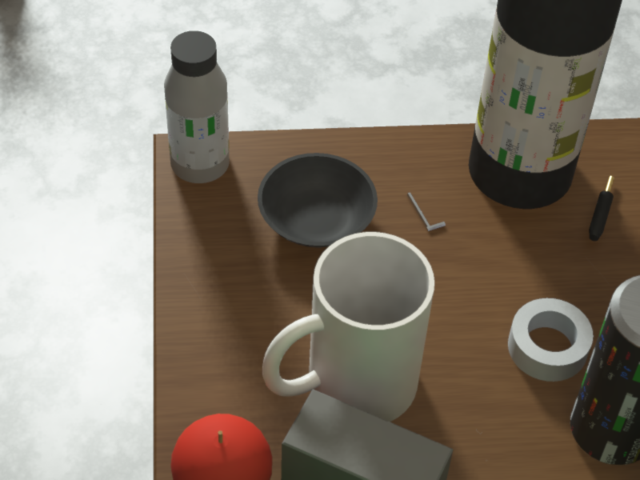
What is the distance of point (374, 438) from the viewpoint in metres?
0.776

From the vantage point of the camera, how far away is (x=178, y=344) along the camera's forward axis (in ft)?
2.904

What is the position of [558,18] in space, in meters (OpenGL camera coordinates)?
(0.144, 0.133, -0.822)

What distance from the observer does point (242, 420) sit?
799mm

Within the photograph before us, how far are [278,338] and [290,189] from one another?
197mm

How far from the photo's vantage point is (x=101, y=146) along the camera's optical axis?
1.999 meters

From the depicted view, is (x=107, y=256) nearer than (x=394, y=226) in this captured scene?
No

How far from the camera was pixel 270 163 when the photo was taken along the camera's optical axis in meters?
0.983

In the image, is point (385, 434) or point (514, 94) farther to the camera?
point (514, 94)

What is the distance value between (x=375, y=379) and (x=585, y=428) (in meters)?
0.133

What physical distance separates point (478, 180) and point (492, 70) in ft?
0.341

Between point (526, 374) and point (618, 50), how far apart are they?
1377mm

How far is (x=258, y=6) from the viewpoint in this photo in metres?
2.193

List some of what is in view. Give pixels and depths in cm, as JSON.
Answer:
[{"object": "plug", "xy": [602, 211], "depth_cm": 95.2}]

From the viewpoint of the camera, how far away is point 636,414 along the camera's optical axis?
0.788 meters

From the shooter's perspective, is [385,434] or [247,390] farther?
[247,390]

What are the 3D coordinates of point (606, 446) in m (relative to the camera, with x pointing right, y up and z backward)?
(0.173, -0.125, -0.823)

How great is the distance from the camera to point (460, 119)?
2.055m
